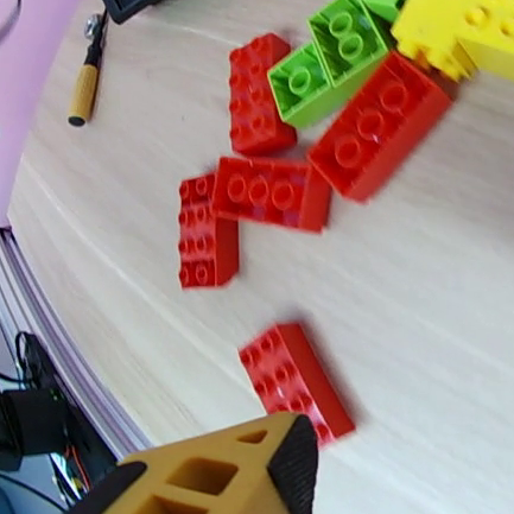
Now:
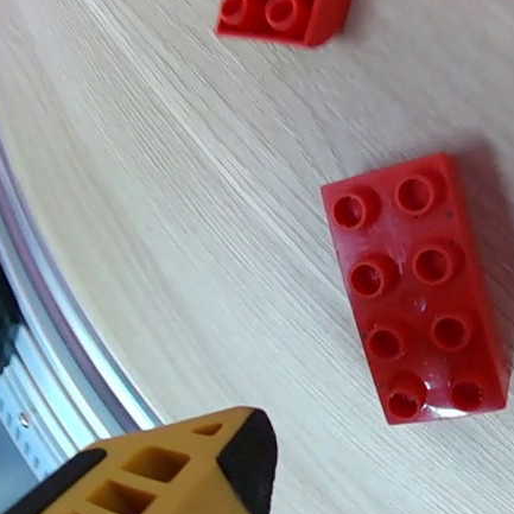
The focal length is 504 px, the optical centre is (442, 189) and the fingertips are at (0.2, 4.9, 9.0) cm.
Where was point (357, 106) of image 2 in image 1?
[253, 308]
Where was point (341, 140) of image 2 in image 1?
[252, 327]
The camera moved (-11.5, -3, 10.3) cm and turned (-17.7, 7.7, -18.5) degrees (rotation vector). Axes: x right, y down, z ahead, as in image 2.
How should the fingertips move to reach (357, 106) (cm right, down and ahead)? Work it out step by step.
Same point in image 1: (253, 308)
Lens distortion: too large to triangulate
Depth ≈ 13.6 cm
Right of the camera = (x - centre x) * depth / focal length = (357 - 442) * 13.6 / 504 = -2.3 cm
Down from the camera = (y - centre y) * depth / focal length = (106 - 189) * 13.6 / 504 = -2.2 cm
Offset = (right, down, depth) - fingertips = (-2.3, -2.2, 13.6) - (0.2, 4.9, 9.0) = (-2.5, -7.1, 4.6) cm
Between the fingers? no
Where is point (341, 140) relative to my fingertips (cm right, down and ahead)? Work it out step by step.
Same point in image 1: (252, 327)
Lens distortion: too large to triangulate
Depth ≈ 13.7 cm
Right of the camera = (x - centre x) * depth / focal length = (341 - 442) * 13.7 / 504 = -2.7 cm
Down from the camera = (y - centre y) * depth / focal length = (140 - 189) * 13.7 / 504 = -1.3 cm
Offset = (right, down, depth) - fingertips = (-2.7, -1.3, 13.7) - (0.2, 4.9, 9.0) = (-2.9, -6.2, 4.7) cm
Between the fingers? no
